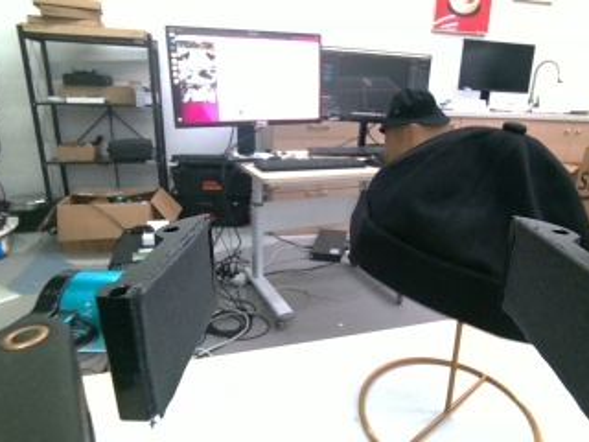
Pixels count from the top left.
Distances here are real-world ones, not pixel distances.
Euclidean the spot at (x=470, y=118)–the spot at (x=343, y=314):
1.75 m
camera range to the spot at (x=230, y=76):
1.58 m
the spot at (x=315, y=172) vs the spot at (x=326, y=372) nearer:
the spot at (x=326, y=372)
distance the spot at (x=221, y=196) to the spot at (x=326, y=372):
2.48 m
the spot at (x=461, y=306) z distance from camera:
0.23 m
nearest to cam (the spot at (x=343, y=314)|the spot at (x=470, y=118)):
the spot at (x=343, y=314)
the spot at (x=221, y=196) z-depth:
2.81 m
